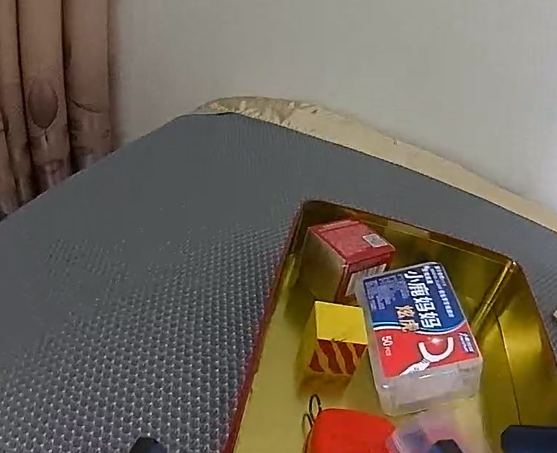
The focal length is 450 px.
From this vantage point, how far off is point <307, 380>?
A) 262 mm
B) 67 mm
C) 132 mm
A
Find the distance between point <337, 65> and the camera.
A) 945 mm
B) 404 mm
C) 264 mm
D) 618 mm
D
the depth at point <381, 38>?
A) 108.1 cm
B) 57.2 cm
B
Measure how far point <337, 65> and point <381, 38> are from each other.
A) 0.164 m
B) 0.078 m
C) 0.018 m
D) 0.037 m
B
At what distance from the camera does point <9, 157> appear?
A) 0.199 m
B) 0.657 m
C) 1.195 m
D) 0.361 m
B
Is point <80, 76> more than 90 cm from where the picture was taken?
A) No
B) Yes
A
